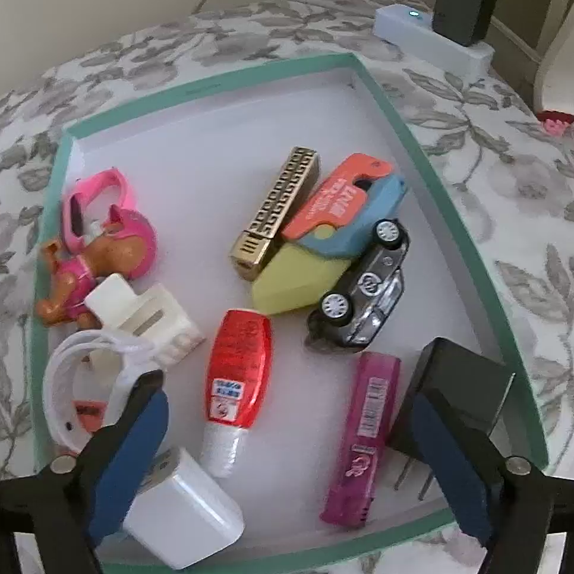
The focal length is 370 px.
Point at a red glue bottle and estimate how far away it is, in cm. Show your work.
Position in the image: (239, 365)
Opposite edges: (205, 388), (263, 399)
Span in the image = sqrt((263 - 205)^2 + (399 - 388)^2) = 59 px
Real span ≈ 2.5 cm
Depth = focal length * real span / span in the image = 370 * 2.5 / 59 = 15.7 cm
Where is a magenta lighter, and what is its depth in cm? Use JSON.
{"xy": [377, 374], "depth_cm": 15.5}
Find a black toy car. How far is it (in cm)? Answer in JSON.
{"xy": [347, 317], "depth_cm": 14.5}
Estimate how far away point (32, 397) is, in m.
0.145
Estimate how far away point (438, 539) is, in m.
0.132
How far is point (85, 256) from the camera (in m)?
0.166
